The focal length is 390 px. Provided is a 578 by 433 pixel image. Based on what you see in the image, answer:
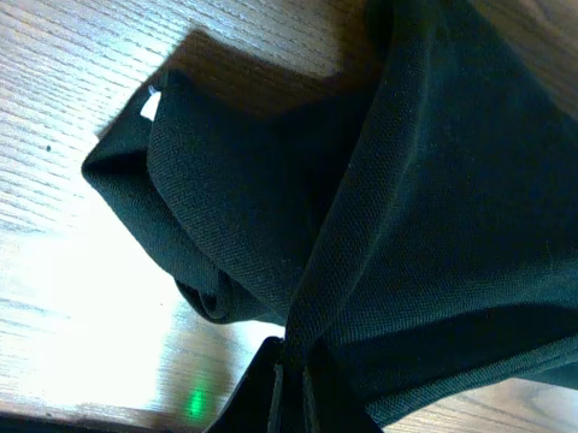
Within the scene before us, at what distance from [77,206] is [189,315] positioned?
9.6 centimetres

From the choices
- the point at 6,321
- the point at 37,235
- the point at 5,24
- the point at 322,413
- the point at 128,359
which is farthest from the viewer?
the point at 128,359

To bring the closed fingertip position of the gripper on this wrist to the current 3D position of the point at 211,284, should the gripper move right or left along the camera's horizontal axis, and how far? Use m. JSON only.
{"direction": "left", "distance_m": 0.034}

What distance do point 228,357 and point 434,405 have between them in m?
0.186

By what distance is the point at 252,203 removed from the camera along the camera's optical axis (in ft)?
0.482

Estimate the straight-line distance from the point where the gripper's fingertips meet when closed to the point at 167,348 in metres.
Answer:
0.194

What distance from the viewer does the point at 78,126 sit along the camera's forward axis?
0.558 ft

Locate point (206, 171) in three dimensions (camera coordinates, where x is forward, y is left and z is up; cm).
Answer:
(14.4, 3.0, 1.7)

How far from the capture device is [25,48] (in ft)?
0.494

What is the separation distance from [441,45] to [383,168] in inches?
3.05

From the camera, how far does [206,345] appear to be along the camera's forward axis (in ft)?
0.868

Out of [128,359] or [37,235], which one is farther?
[128,359]

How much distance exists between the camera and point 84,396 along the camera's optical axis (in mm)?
291

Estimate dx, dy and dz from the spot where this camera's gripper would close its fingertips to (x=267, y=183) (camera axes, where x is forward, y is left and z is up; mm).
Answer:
(59, 7, 47)

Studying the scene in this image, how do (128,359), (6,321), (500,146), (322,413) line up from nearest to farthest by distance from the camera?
(322,413) → (500,146) → (6,321) → (128,359)

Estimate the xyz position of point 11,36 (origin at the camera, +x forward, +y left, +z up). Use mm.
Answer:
(148, 107, 69)

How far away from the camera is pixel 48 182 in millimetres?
185

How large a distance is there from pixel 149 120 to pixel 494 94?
0.489 feet

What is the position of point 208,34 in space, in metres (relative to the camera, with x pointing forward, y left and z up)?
(0.152, 0.031, 0.071)

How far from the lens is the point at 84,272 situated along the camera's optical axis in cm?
21.9

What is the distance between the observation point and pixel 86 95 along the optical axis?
0.533ft

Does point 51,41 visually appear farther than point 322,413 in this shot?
Yes

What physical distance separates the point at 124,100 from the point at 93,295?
4.94 inches

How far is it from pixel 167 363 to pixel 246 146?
189mm

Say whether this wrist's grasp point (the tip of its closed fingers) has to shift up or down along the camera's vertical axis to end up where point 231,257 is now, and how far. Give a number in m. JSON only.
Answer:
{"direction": "up", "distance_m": 0.019}

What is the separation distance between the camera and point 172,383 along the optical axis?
0.944 feet

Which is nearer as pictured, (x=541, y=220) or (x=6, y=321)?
(x=541, y=220)
